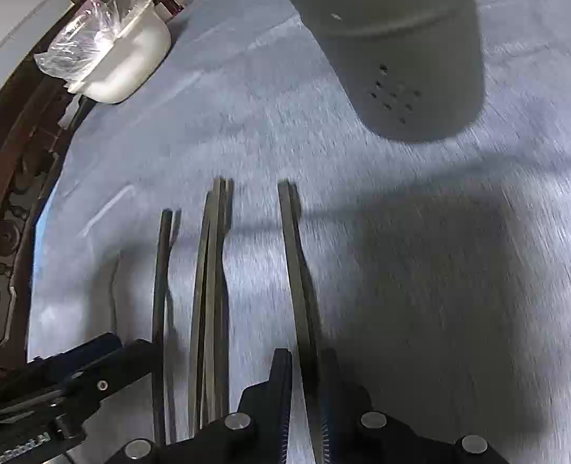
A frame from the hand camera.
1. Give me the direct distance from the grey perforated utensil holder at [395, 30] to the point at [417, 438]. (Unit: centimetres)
That's roughly 12.1cm.
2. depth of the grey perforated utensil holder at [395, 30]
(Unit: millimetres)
I'd estimate 90mm.
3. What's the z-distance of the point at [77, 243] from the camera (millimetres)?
296mm.
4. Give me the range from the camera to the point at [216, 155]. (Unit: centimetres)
Around 22.1cm.
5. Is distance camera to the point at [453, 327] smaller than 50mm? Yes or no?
no
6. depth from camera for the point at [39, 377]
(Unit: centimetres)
I'd estimate 13.5cm.
